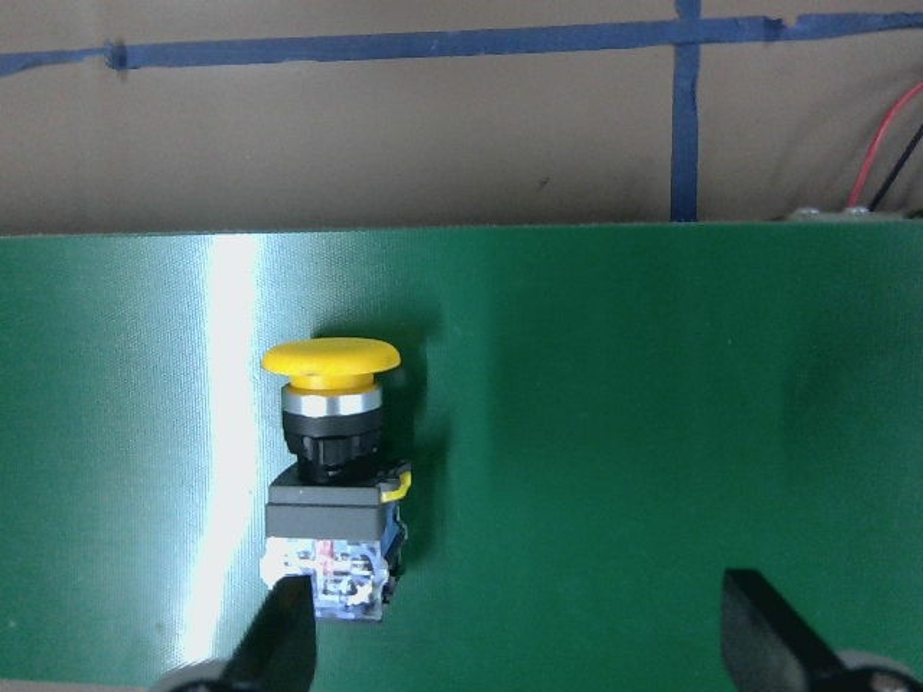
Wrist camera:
* **tool-frame move to the yellow button (centimeters; count right and up and forward as positive):** (-5.0, +4.9, +3.1)
